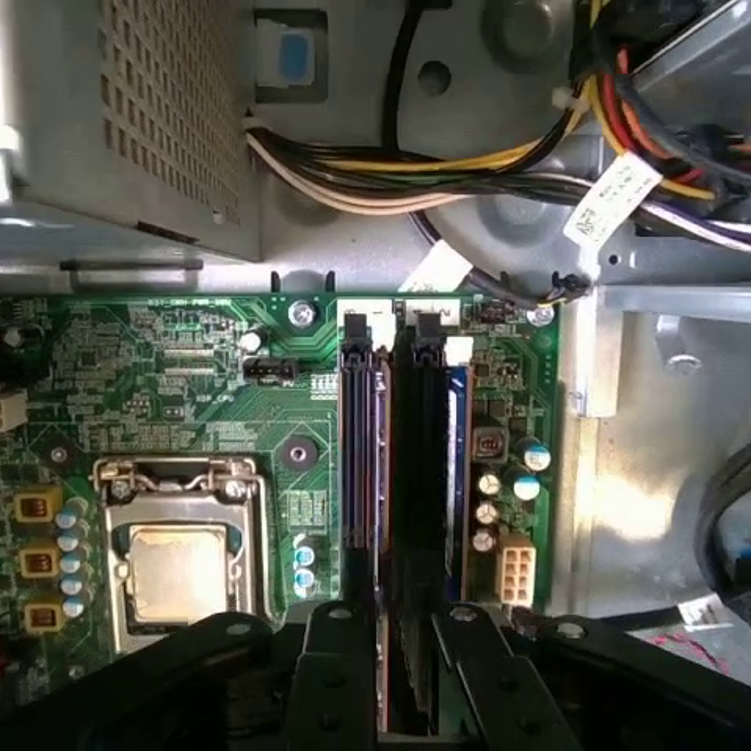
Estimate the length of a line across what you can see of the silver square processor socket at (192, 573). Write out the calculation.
Real size ~ 3.1 cm
Opposite edges: (130, 573), (228, 573)
Size in the image = 228 - 130 = 98 px
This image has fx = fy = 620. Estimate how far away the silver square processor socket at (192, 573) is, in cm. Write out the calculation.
Depth = focal length * real size / size in the image = 620 * 3.1 / 98 = 19.6 cm
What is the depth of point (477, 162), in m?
0.183
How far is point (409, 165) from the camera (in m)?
0.181
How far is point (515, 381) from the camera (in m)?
0.193
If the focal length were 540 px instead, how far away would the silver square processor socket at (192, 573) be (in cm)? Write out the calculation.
Depth = focal length * real size / size in the image = 540 * 3.1 / 98 = 17.1 cm
